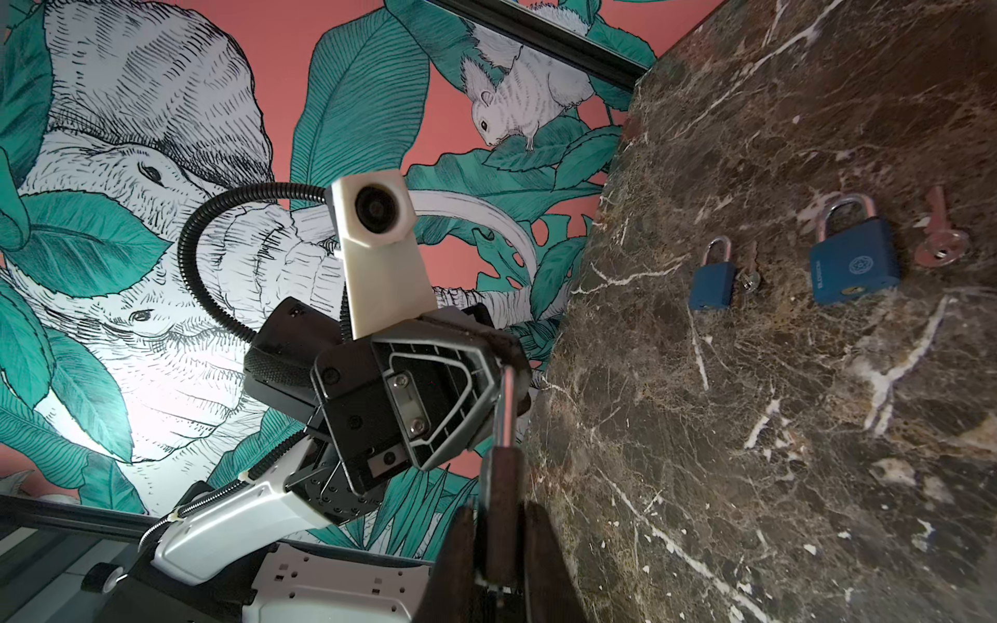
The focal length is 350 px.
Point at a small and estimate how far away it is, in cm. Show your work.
Location: (712, 281)
Edge pixels: (708, 309), (722, 235)
Apparent size = sqrt((722 - 708)**2 + (309 - 235)**2) = 75 px
Real size ~ 6.6 cm
Depth = focal length * real size / apparent size = 350 * 6.6 / 75 = 30.8 cm
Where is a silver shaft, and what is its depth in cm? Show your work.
Location: (507, 403)
Edge pixels: (502, 446), (509, 365)
Apparent size = sqrt((509 - 502)**2 + (446 - 365)**2) = 81 px
Real size ~ 2.4 cm
Depth = focal length * real size / apparent size = 350 * 2.4 / 81 = 10.4 cm
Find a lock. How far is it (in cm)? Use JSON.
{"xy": [502, 486], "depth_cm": 8.6}
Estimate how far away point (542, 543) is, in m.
0.073
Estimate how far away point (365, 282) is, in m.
0.182
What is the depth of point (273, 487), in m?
0.283
